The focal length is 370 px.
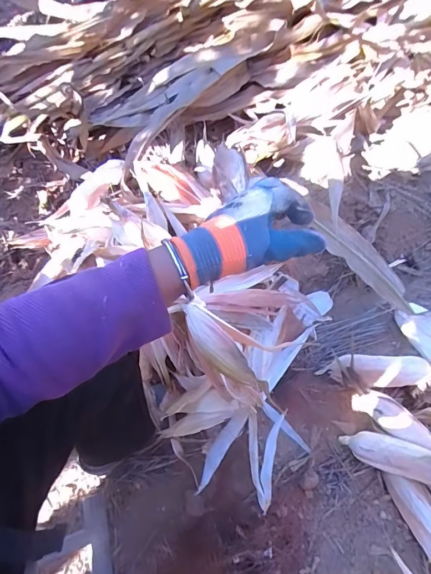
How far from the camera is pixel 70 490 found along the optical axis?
70.2cm

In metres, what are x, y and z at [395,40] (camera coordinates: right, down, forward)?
(0.551, -0.754, 1.144)

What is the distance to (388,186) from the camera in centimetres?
91.8

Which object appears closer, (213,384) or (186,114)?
(213,384)

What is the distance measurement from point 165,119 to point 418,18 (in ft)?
2.967

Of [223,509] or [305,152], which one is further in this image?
[305,152]

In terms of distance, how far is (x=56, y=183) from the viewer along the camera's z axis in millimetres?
1046

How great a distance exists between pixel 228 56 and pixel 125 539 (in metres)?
1.174

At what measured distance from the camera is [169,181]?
0.813 meters

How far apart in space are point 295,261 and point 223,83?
55.0cm

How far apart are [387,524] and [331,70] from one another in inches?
44.60

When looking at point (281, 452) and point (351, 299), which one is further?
point (351, 299)

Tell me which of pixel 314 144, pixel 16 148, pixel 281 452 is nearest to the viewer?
pixel 281 452

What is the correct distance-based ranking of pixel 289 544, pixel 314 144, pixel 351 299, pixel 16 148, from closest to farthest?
1. pixel 289 544
2. pixel 351 299
3. pixel 314 144
4. pixel 16 148

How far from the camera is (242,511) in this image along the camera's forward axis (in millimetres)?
674

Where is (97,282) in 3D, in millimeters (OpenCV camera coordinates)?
(-99, -4, 311)

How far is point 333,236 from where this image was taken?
74.7 centimetres

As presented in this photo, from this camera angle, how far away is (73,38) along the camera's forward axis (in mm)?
906

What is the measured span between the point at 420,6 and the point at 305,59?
1.301 feet

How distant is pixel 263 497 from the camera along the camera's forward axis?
658 millimetres

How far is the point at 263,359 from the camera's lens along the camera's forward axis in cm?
73.4

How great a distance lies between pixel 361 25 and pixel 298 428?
3.992 feet

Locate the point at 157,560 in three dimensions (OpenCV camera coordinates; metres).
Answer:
(-0.103, 0.485, 0.655)
